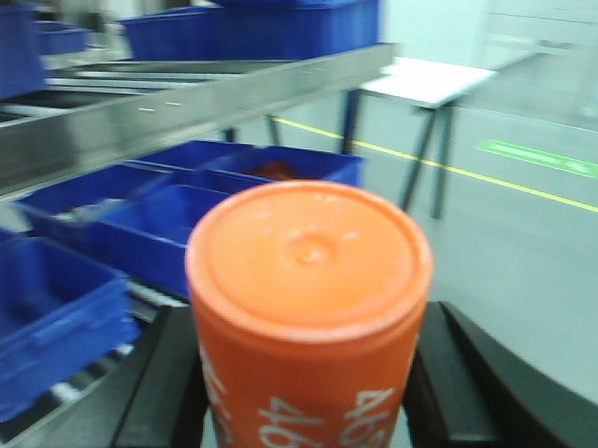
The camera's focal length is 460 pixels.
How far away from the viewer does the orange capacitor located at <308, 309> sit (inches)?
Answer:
3.0 in
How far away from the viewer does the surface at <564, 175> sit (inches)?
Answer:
115.1 in
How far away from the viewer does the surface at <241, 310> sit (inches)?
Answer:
3.0 in
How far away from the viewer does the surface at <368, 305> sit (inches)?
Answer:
3.0 in
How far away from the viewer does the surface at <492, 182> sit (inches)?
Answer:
110.9 in
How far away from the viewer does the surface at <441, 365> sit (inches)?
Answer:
3.6 in
